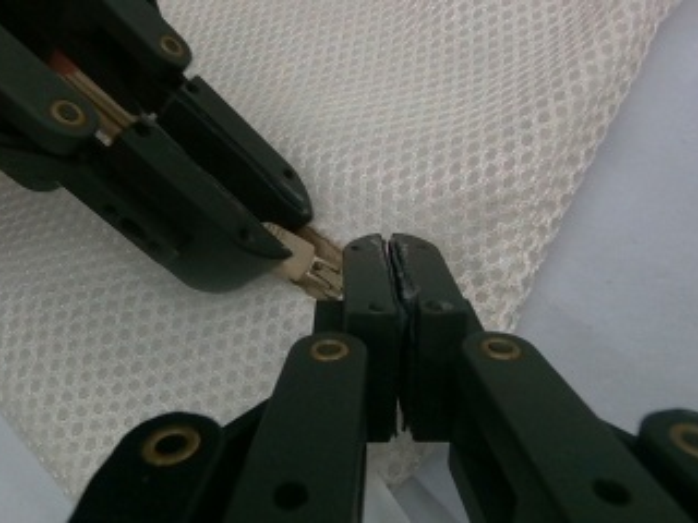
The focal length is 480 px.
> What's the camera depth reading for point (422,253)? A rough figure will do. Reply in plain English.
I'd say 9 cm.
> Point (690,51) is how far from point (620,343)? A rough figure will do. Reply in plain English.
approx 9 cm
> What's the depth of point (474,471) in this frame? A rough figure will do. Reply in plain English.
Maybe 7 cm.
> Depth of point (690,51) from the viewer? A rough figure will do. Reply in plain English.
Approximately 13 cm.
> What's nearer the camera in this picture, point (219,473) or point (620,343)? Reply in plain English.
That's point (219,473).
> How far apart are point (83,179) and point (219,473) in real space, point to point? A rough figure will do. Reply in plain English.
6 cm or so.
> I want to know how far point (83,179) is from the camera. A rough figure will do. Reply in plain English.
It's 9 cm away.
